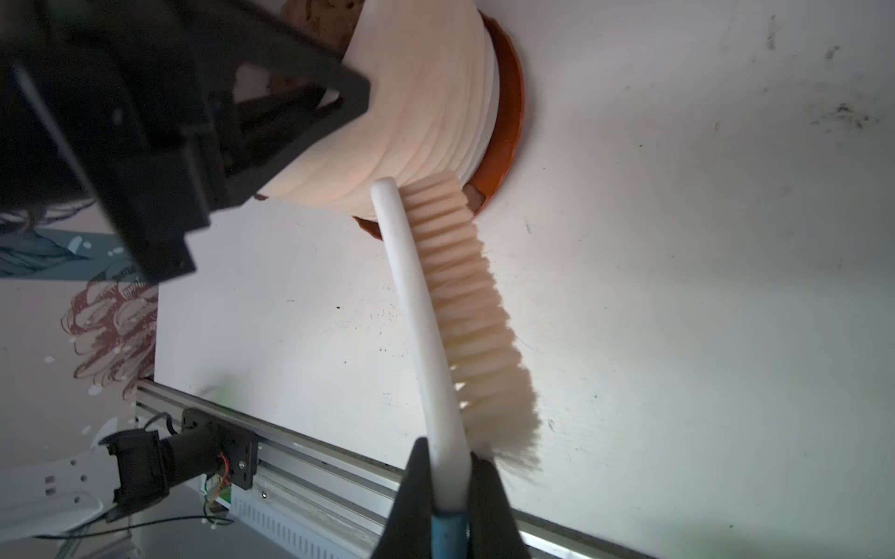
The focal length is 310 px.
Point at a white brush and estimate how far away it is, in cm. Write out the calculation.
Location: (483, 418)
Edge pixels: (411, 346), (508, 327)
Apparent size = sqrt((508 - 411)^2 + (346 - 327)^2) = 99 px
Real size ≈ 2.9 cm
Depth = focal length * real size / apparent size = 310 * 2.9 / 99 = 9.1 cm
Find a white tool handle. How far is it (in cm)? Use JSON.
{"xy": [449, 449], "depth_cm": 7.6}
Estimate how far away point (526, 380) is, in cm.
8.8
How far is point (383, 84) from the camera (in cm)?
16.0
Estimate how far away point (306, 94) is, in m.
0.15
